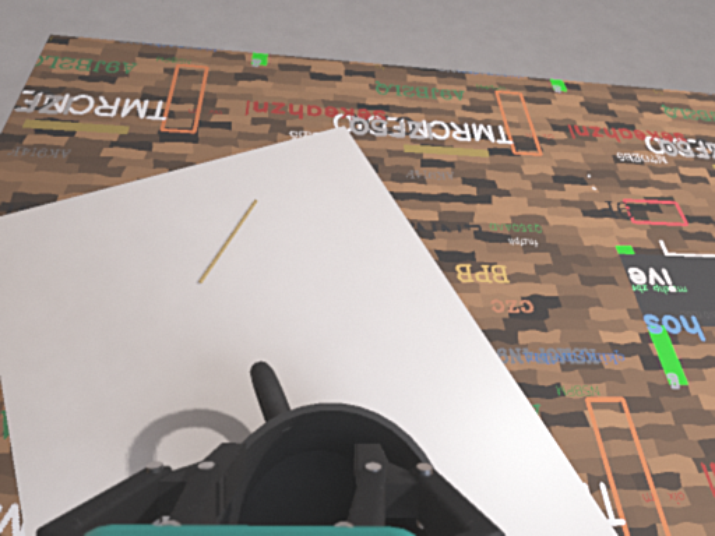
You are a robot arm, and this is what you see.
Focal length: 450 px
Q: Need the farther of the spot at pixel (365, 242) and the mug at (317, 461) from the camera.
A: spot at pixel (365, 242)
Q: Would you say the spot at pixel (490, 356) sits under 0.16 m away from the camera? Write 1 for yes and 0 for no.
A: 0
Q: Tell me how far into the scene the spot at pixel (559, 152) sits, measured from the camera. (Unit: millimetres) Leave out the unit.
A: 427
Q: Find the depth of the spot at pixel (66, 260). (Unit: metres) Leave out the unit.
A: 0.307
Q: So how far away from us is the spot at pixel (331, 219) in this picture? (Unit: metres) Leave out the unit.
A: 0.353
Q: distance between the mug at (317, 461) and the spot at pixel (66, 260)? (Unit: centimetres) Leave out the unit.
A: 21.6
